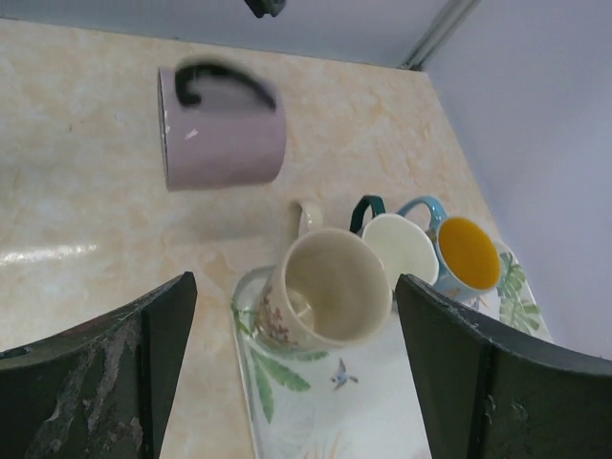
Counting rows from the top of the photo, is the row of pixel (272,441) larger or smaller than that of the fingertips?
Larger
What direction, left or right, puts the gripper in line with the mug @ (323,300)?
Right
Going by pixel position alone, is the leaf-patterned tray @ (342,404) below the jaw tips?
Yes
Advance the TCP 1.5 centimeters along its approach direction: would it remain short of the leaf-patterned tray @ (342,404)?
Yes
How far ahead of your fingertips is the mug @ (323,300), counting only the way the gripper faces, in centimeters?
Approximately 10.1 centimeters
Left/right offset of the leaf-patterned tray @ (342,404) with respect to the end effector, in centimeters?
4.2 centimeters right
